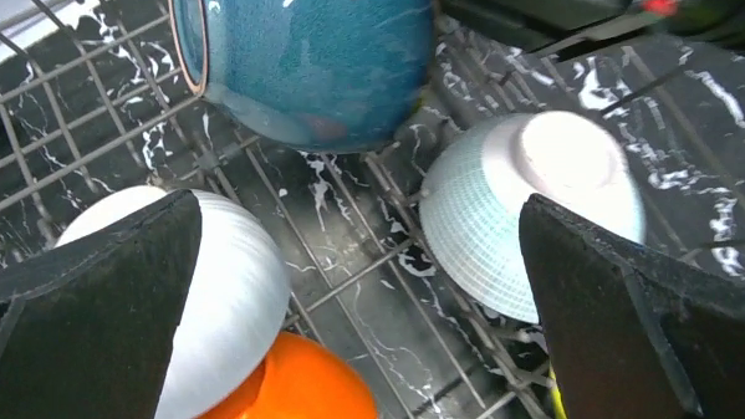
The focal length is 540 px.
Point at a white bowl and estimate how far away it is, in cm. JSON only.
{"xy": [550, 154], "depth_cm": 23.9}
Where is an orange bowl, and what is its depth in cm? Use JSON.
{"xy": [305, 393], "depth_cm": 24.6}
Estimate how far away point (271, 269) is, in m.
0.256
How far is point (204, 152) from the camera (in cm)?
36.3
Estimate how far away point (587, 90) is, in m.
0.422
